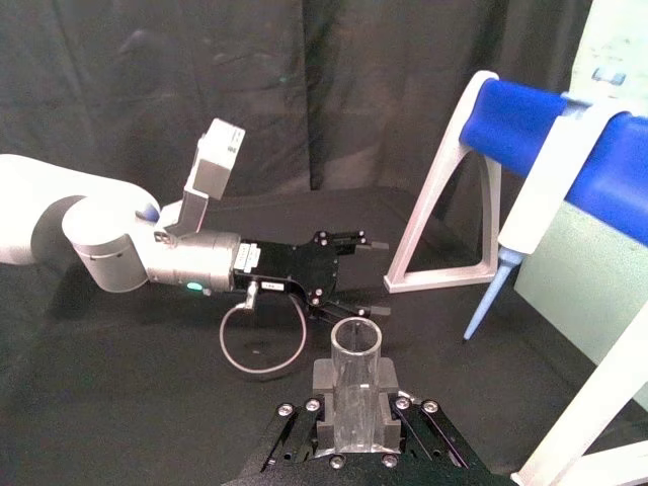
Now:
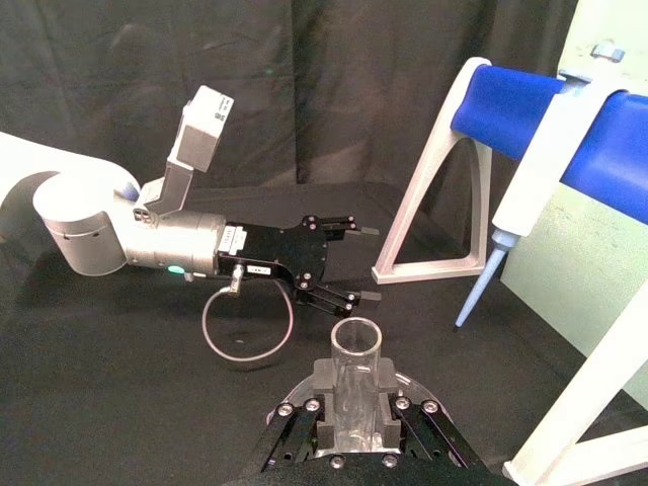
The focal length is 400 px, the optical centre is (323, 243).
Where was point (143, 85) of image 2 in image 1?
[160, 100]
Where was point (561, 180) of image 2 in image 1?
[565, 199]
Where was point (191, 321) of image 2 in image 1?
[210, 333]
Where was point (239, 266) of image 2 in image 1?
[253, 283]
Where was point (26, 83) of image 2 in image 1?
[52, 102]
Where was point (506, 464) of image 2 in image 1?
[513, 475]
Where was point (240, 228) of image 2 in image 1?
[254, 245]
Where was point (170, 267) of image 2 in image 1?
[189, 284]
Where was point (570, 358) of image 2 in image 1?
[580, 367]
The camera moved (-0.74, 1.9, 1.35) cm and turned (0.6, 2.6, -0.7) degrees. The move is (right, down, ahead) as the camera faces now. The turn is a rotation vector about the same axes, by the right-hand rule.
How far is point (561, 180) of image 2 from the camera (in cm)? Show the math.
In image 1: (565, 199)
Lens distortion: small
Without the rotation = (565, 199) rotated by (-0.6, -2.6, 0.7) degrees = (541, 207)
Shift in y = 207 - 180 = 27 px
Pixels from centre = 207 - 243 = -36 px
Depth = (focal length * move down - pixels from centre * move ahead) / shift = (400 * 1.9 - (-36) * 1.35) / 27 = (760 - (-48.6)) / 27 = 808.6 / 27 = 29.9 cm
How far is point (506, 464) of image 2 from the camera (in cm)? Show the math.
In image 1: (513, 475)
Lens distortion: small
Without the rotation = (513, 475) rotated by (-0.6, -2.6, 0.7) degrees = (489, 478)
Shift in x = 489 - 506 = -17 px
Pixels from centre = 489 - 323 = 166 px
Depth = (focal length * move right - pixels from centre * move ahead) / shift = (400 * (-0.74) - 166 * 1.35) / (-17) = (-296 - 224.1) / (-17) = -520.1 / (-17) = 30.6 cm
